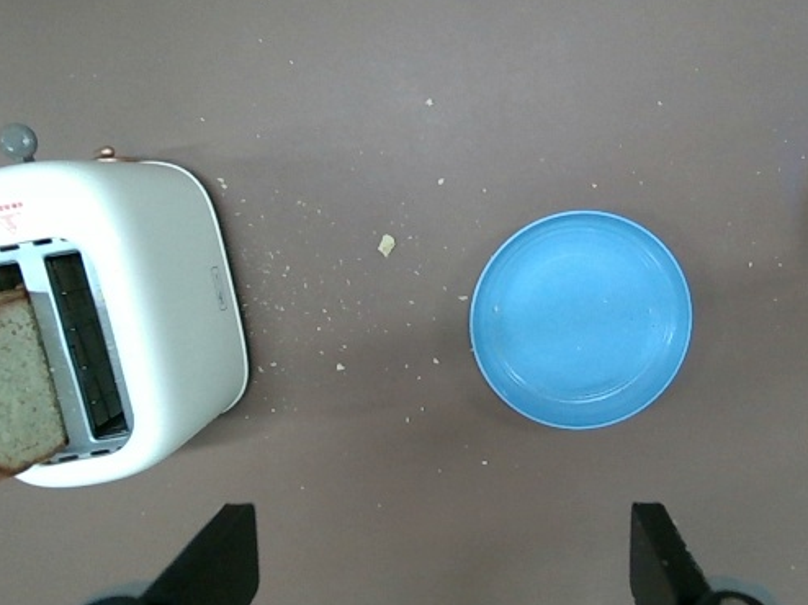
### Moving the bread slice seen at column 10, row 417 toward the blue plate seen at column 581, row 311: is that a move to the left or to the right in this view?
Right

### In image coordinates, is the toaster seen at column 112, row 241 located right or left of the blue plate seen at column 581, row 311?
Left

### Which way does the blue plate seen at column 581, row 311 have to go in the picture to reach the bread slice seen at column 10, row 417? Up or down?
Down

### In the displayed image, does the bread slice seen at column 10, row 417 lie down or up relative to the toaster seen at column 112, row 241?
Down

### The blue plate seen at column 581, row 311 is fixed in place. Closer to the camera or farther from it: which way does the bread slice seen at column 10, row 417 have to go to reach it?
Farther

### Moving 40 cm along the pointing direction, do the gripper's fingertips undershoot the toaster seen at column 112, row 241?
No

